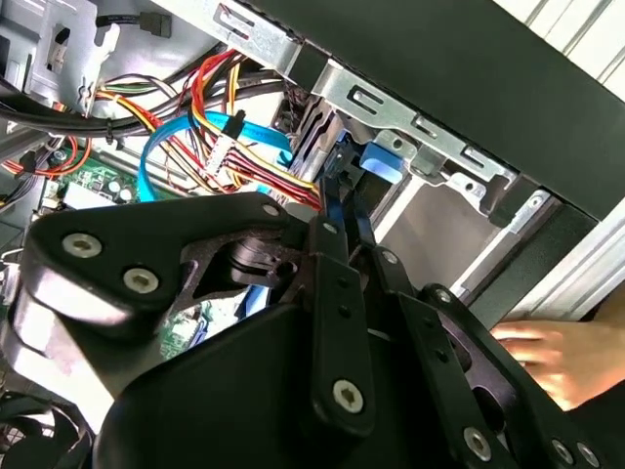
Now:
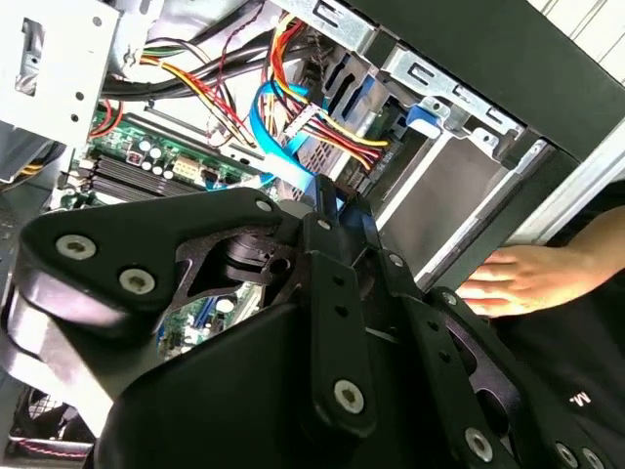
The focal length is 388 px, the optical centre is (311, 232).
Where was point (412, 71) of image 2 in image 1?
[353, 96]
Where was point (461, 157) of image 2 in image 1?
[455, 212]
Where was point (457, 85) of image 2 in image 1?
[416, 115]
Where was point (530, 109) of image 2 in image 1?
[520, 149]
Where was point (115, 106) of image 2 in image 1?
[81, 143]
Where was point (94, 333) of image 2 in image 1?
on the gripper
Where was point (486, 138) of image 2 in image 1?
[469, 186]
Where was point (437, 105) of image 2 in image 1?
[399, 141]
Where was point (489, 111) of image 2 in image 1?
[465, 151]
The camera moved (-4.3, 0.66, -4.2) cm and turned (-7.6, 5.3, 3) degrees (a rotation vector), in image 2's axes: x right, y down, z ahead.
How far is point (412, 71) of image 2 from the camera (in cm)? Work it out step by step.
In image 1: (353, 96)
Lens distortion: small
Corrected for the turn = (353, 96) rotated by (7.6, -5.3, -3) degrees = (309, 35)
Disparity in x = 309 - 412 = -103 px
Pixels from centre = 309 - 311 = -2 px
Depth = (focal length * move right - pixels from centre * move ahead) / disparity = (388 * (-4.3) - (-2) * (-4.2)) / (-103) = (-1668.4 - 8.4) / (-103) = -1676.8 / (-103) = 16.3 cm
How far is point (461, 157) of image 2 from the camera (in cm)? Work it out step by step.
In image 1: (455, 212)
Lens distortion: small
Corrected for the turn = (455, 212) rotated by (7.6, -5.3, -3) degrees = (415, 155)
Disparity in x = 415 - 461 = -46 px
Pixels from centre = 415 - 311 = 104 px
Depth = (focal length * move right - pixels from centre * move ahead) / disparity = (388 * (-4.3) - 104 * (-4.2)) / (-46) = (-1668.4 - (-436.8)) / (-46) = -1231.6 / (-46) = 26.8 cm
